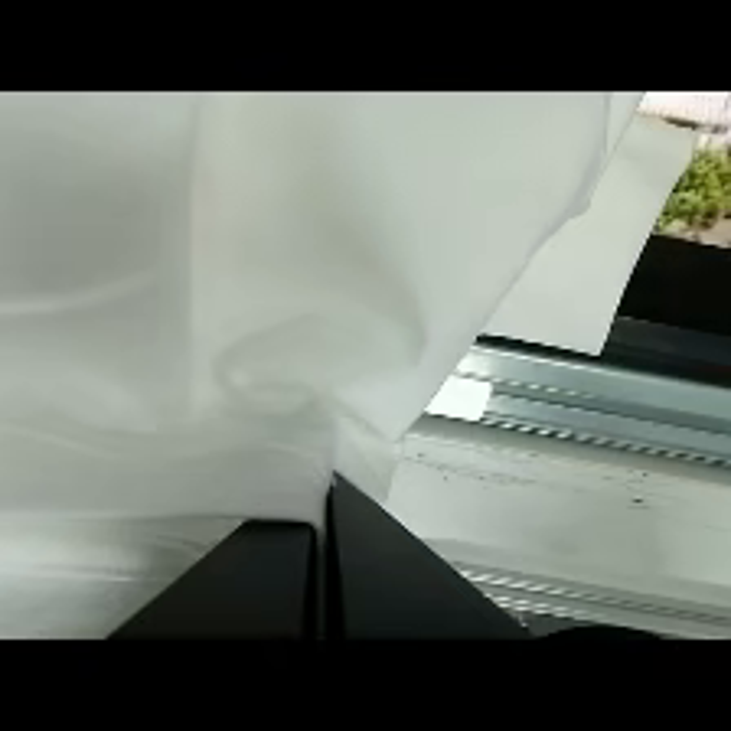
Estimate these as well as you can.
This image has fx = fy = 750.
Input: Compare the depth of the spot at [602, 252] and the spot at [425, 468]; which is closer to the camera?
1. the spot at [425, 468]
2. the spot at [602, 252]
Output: 2
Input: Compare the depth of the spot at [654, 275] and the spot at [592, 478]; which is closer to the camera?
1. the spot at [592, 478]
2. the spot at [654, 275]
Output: 2
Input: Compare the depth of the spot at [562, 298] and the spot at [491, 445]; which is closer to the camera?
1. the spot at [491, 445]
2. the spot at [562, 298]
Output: 2
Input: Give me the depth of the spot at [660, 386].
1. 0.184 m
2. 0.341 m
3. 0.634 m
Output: 2
